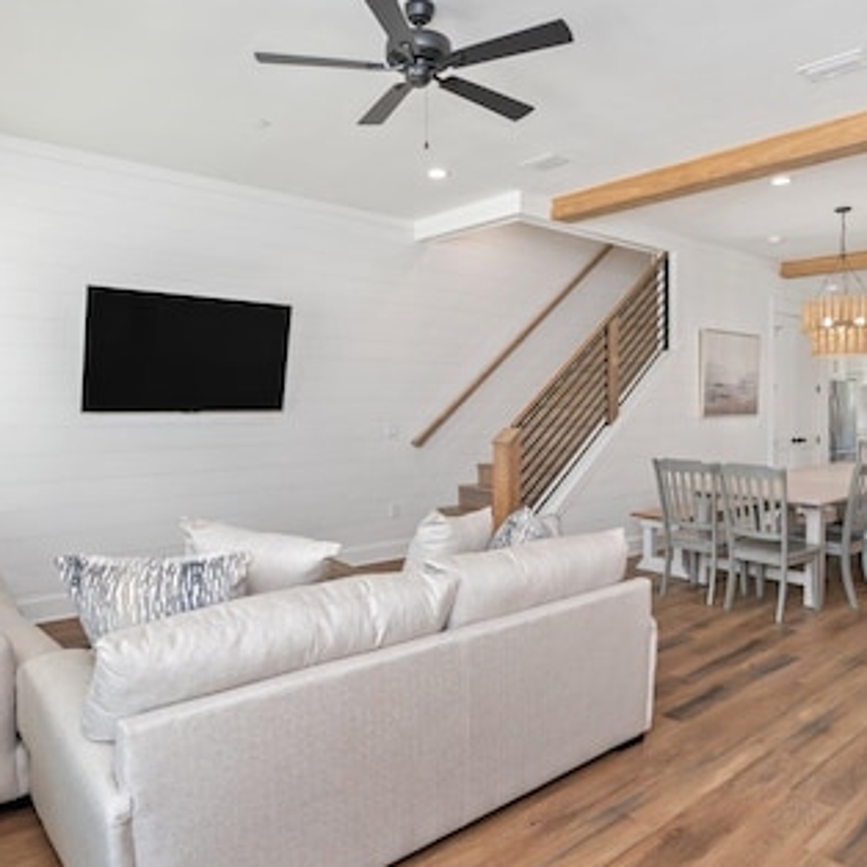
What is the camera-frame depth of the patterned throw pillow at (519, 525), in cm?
298.7
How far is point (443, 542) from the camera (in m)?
2.766
